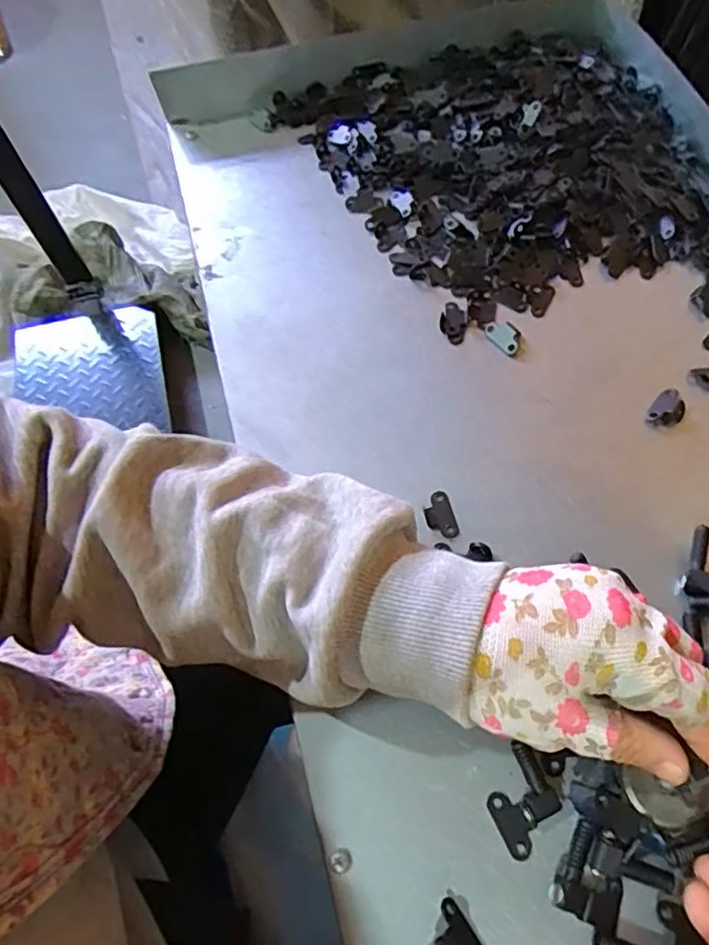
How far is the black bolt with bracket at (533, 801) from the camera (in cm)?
28.1
